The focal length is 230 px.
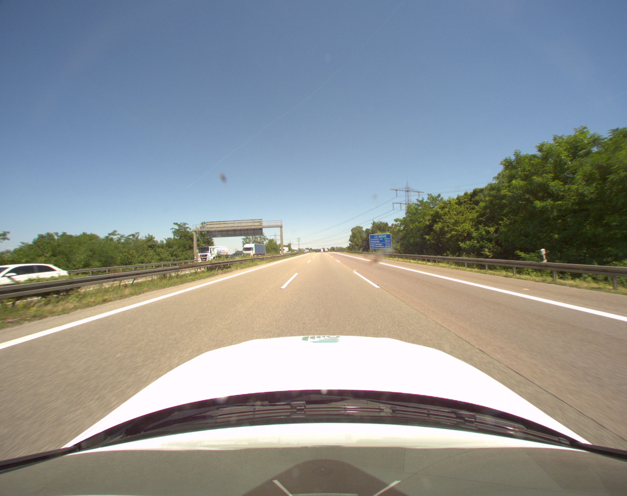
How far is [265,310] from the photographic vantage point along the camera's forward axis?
19.2 feet

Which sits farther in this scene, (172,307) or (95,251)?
(95,251)

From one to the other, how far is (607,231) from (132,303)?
62.8 feet

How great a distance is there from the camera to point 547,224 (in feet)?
47.0

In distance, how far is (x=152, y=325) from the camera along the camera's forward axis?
4947 millimetres

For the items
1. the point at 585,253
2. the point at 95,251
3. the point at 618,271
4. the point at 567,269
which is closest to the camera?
the point at 618,271

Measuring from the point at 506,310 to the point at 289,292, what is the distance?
6098 millimetres

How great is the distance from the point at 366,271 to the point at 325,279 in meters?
4.67

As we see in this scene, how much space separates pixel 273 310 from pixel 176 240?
2013 inches

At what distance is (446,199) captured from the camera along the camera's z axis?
31265mm

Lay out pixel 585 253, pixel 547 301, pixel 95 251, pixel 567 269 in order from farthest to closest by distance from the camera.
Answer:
1. pixel 95 251
2. pixel 585 253
3. pixel 567 269
4. pixel 547 301

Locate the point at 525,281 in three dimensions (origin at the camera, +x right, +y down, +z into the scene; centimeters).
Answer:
(855, 141, 965)

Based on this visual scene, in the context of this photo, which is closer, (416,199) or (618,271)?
(618,271)

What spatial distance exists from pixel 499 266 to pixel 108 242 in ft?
156

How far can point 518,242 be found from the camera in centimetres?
1564

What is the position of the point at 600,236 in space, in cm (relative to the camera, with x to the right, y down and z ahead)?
(1272, -46, 1054)

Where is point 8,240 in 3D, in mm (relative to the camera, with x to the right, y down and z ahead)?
(-28341, -572, 21512)

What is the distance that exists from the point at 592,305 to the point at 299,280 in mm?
9717

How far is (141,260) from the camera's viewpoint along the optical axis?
1461 inches

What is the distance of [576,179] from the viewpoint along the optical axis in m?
12.9

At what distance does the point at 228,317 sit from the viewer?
17.5ft

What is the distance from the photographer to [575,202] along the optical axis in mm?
13343
